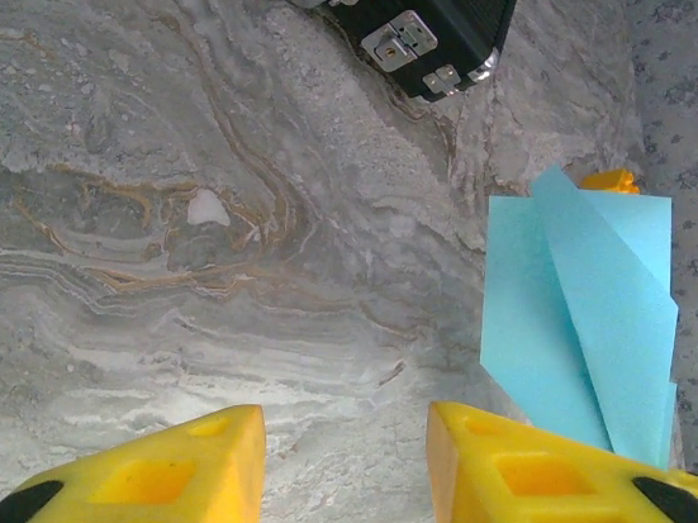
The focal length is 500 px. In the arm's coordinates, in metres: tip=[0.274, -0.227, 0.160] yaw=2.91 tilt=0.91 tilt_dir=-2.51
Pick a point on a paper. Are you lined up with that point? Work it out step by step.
Paper: at (579, 309)
Going straight down, the gripper lands at: (116, 382)
Gap right in the picture ≈ 0.205 m
Gap up in the picture ≈ 0.033 m
Picture right, in the arm's axes = (cos(yaw), sin(yaw)) = (cos(2.91), sin(2.91)) = (-0.973, 0.230)
Picture up, in the arm's axes = (-sin(yaw), cos(yaw)) = (-0.230, -0.973)
Move = gap right × picture right + gap up × picture up = 0.205 × (-0.973, 0.230) + 0.033 × (-0.230, -0.973) = (-0.207, 0.015) m
New position = tip + move = (0.274, -0.227) + (-0.207, 0.015) = (0.067, -0.212) m
Distance to move = √((-0.207)² + 0.015²) = 0.208 m
Lined up (within 0.02 m)? 0.208 ≥ 0.02, so no
